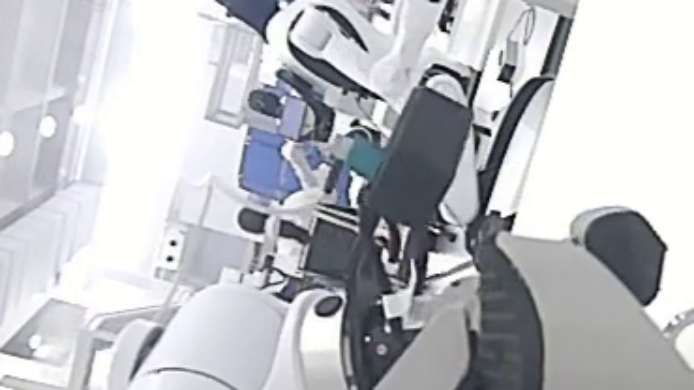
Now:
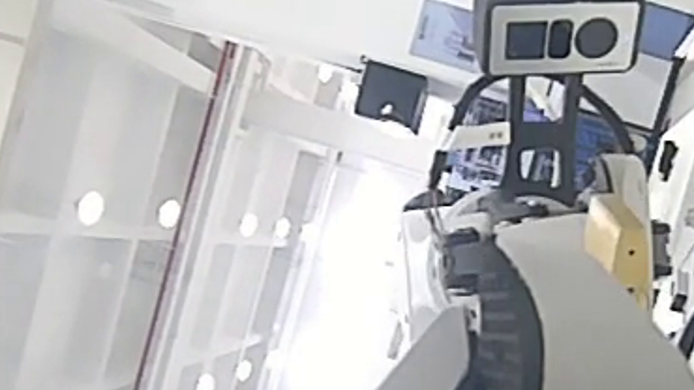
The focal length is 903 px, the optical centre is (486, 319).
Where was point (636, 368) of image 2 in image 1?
moved
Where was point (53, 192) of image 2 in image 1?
out of view
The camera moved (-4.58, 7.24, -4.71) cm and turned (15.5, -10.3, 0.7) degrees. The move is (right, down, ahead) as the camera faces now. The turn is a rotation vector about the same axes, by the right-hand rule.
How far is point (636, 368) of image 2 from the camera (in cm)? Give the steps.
In image 1: it moved, so can't triangulate
Depth ≈ 10.5 cm
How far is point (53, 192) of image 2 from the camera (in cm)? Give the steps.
In image 1: out of view, so can't triangulate
Depth ≈ 442.1 cm
